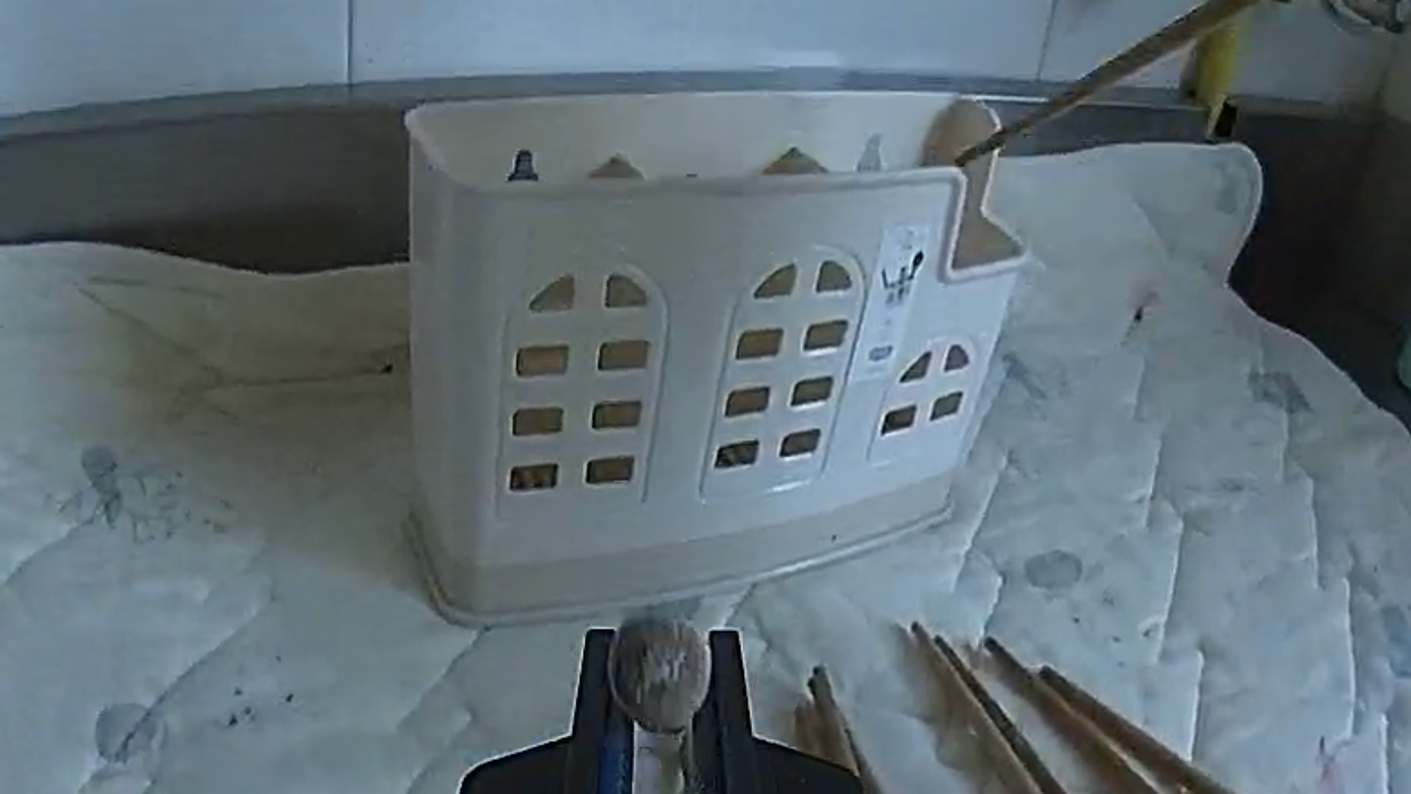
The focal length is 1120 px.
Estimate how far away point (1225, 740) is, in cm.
31.7
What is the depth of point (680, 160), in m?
0.340
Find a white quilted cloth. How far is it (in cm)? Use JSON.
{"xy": [38, 629], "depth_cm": 29.8}
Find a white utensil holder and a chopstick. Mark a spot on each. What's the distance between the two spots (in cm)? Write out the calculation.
White utensil holder: pixel (692, 367), depth ≈ 30.8 cm
Chopstick: pixel (1134, 744), depth ≈ 31.1 cm
Offset across the image ≈ 17.9 cm
Depth offset = 31.1 - 30.8 = 0.3 cm
Total distance = √(offset across the image² + depth offset²) = √(17.9² + 0.3²) = 17.9 cm
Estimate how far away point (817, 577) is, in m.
0.368
